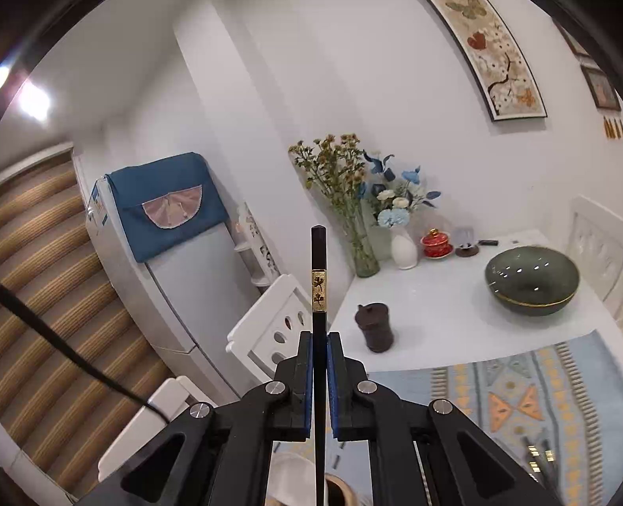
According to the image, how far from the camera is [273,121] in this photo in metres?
0.725

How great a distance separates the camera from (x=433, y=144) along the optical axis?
721mm

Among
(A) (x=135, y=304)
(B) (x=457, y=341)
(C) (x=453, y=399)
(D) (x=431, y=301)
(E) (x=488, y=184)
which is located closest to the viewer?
(C) (x=453, y=399)

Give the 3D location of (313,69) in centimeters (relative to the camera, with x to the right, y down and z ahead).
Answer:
(0.7, -72.0, 74.6)

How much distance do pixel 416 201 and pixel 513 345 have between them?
1.907ft

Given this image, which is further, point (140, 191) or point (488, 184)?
point (140, 191)

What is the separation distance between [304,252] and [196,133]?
84.4cm

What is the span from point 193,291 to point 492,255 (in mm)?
1165

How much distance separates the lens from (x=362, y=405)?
0.069 m

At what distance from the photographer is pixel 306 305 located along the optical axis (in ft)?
2.655

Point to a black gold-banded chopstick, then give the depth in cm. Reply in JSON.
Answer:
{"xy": [318, 274], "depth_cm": 9.8}

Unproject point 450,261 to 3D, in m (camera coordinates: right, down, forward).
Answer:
(0.491, 0.020, 0.761)

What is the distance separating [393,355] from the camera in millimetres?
495

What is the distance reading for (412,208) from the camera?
0.790 meters

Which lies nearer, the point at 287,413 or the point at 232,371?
the point at 287,413

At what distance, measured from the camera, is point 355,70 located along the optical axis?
701mm

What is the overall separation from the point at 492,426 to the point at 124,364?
1.623m

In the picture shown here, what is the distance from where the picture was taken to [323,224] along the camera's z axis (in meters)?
0.848
